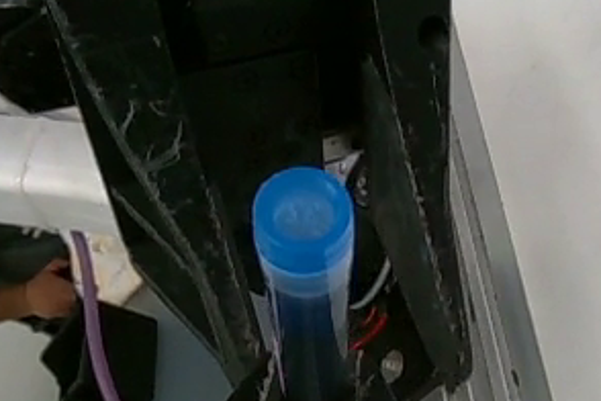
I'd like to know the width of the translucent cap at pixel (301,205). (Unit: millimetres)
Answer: It's about 12 millimetres across.
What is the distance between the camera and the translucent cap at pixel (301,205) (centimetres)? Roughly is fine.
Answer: The depth is 10 centimetres.
